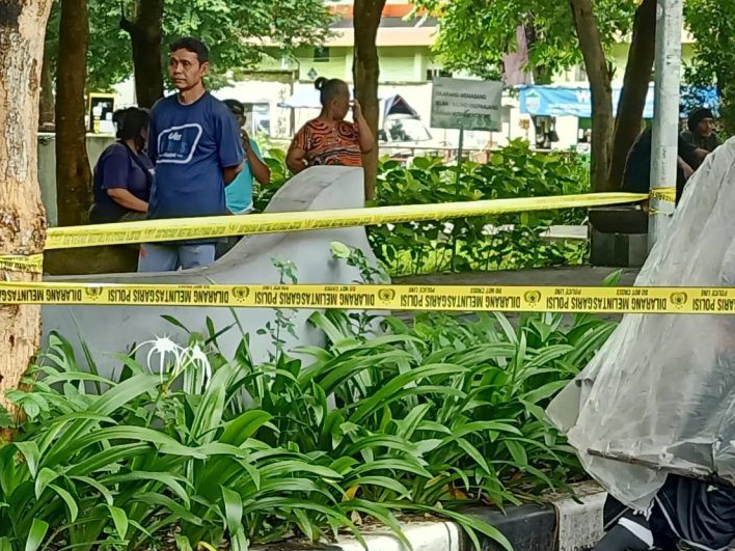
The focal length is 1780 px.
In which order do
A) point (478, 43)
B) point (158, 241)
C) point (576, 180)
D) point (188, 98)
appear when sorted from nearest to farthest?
1. point (158, 241)
2. point (188, 98)
3. point (576, 180)
4. point (478, 43)

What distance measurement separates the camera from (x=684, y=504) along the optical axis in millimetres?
5321

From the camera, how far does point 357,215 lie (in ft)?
22.0

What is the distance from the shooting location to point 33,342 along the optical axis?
17.9 feet

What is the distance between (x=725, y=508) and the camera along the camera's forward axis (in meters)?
5.28

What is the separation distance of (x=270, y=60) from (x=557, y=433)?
121 feet

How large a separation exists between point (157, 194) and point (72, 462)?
386cm

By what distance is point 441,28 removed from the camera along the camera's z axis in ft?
101

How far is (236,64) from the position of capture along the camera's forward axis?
123 ft

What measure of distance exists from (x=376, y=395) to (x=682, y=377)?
1237 millimetres

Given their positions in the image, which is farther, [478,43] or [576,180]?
[478,43]

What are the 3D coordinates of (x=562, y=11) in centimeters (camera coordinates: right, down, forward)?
(255, -349, 2351)

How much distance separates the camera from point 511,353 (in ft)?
22.9

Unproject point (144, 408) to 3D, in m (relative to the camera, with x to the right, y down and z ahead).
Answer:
(-0.71, 0.42, 5.67)

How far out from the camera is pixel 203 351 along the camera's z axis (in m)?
6.28

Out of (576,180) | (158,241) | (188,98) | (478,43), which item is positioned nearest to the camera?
(158,241)

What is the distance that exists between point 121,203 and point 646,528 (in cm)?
485

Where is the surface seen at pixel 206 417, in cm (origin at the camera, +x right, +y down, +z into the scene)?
(-51, 45, 560)

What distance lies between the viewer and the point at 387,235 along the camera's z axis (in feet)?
48.5

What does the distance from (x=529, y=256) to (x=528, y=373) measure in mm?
9180

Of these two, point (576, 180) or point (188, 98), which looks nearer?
point (188, 98)

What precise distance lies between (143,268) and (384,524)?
3.78 meters
